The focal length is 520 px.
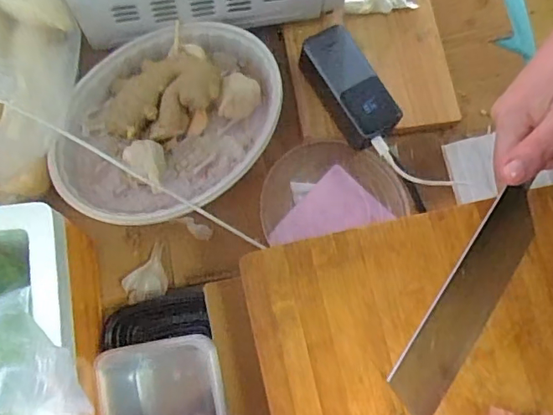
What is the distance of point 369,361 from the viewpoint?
0.409 m

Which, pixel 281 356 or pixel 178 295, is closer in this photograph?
pixel 281 356

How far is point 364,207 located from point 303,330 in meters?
0.222

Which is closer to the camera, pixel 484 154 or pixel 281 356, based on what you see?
pixel 281 356

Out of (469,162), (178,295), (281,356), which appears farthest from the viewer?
(469,162)

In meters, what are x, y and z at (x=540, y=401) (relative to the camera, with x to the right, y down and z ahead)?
(0.208, 0.153, 0.408)

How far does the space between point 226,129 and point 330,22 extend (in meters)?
0.186

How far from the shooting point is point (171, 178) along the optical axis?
57.5cm

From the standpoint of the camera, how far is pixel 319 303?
1.366 ft

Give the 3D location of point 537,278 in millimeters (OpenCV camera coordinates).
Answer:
(214, 58, 425)

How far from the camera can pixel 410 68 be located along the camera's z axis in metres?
0.619

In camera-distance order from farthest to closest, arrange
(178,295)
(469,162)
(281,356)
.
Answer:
(469,162) > (178,295) > (281,356)

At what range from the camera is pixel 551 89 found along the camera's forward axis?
35.1cm

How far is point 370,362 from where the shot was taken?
1.342 feet

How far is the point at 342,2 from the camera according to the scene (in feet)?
1.984

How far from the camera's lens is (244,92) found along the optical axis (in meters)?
0.569

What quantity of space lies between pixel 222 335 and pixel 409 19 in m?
0.446

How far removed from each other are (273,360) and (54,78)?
1.165ft

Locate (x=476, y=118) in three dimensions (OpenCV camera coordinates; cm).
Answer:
(24.4, -10.9, 63.3)

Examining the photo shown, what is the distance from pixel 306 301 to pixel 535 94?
22.7 centimetres

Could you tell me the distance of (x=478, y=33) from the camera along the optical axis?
663mm

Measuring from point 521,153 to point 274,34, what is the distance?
0.413m
